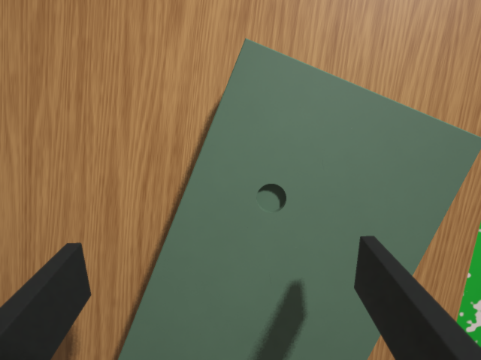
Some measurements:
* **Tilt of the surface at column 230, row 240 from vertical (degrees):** 90 degrees
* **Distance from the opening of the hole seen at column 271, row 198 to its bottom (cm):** 0.4 cm
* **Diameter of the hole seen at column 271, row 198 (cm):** 1.4 cm
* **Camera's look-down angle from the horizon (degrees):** 81 degrees
